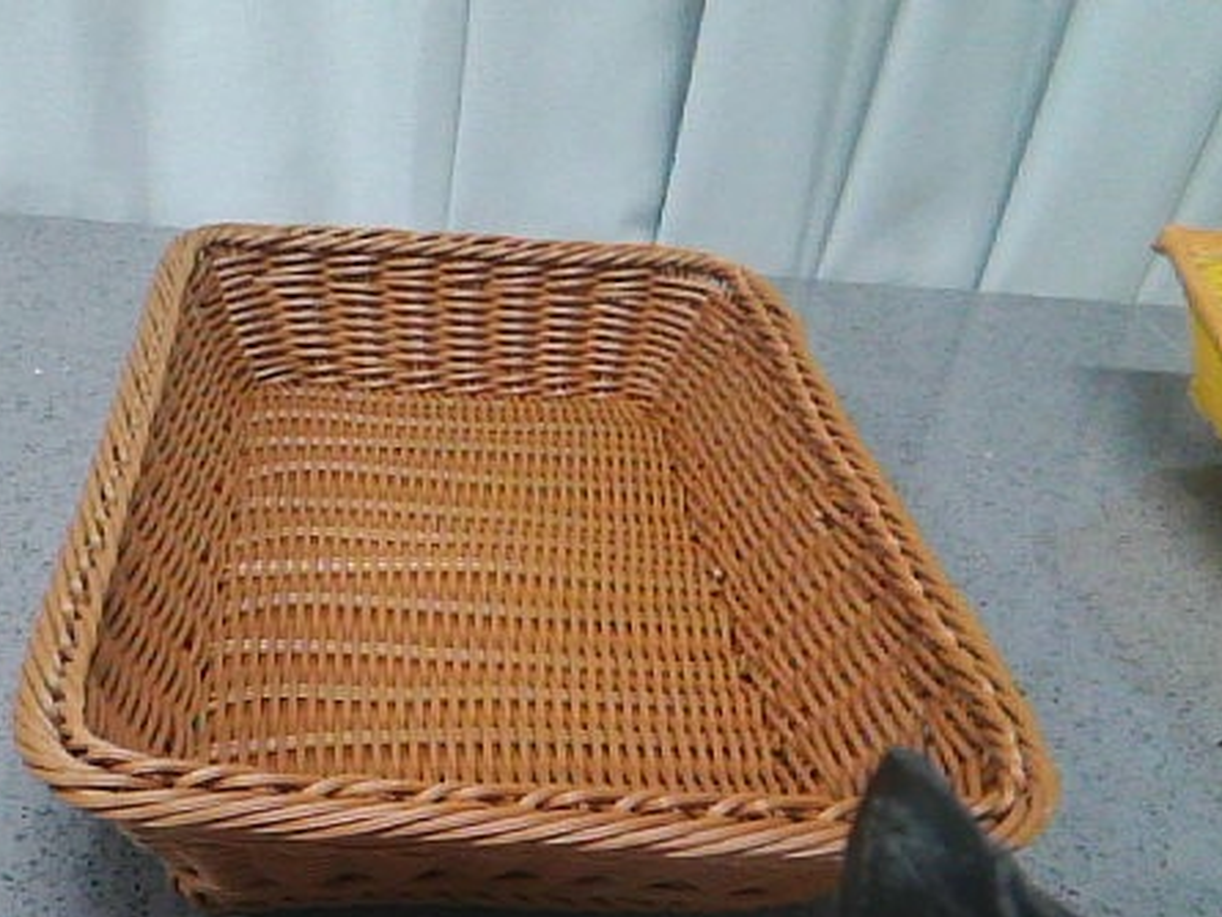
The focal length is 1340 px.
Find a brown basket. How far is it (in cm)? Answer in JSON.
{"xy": [498, 577], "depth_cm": 45.9}
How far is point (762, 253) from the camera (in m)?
0.742
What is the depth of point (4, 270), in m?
0.650
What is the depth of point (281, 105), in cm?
69.1
